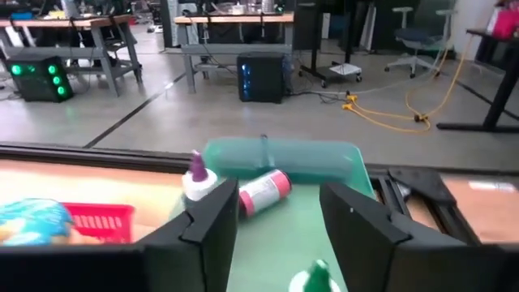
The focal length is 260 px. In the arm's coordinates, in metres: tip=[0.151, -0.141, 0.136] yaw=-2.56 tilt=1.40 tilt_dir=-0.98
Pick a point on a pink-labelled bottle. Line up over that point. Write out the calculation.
Pink-labelled bottle: pixel (263, 191)
Spot straight below the gripper: below the picture
Gap right in the picture ≈ -0.010 m
Gap up in the picture ≈ 0.155 m
Picture right, in the arm's axes = (cos(yaw), sin(yaw)) = (cos(-2.56), sin(-2.56)) = (-0.836, -0.549)
Picture up, in the arm's axes = (-sin(yaw), cos(yaw)) = (0.549, -0.836)
Move = gap right · picture right + gap up · picture up = -0.010 · (-0.836, -0.549) + 0.155 · (0.549, -0.836) = (0.093, -0.124) m
New position = tip + move = (0.151, -0.141) + (0.093, -0.124) = (0.244, -0.265) m
Length of the move = √(0.093² + (-0.124)²) = 0.155 m
Lined up before moving (within 0.02 m)? 0.155 ≥ 0.02, so no
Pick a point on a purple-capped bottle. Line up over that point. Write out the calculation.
Purple-capped bottle: pixel (197, 175)
Spot straight below the gripper: below the picture
Gap right in the picture ≈ -0.065 m
Gap up in the picture ≈ 0.093 m
Picture right, in the arm's axes = (cos(yaw), sin(yaw)) = (cos(-2.56), sin(-2.56)) = (-0.836, -0.549)
Picture up, in the arm's axes = (-sin(yaw), cos(yaw)) = (0.549, -0.836)
Move = gap right · picture right + gap up · picture up = -0.065 · (-0.836, -0.549) + 0.093 · (0.549, -0.836) = (0.105, -0.042) m
New position = tip + move = (0.151, -0.141) + (0.105, -0.042) = (0.256, -0.183) m
Length of the move = √(0.105² + (-0.042)²) = 0.113 m
Lined up before moving (within 0.02 m)? 0.113 ≥ 0.02, so no
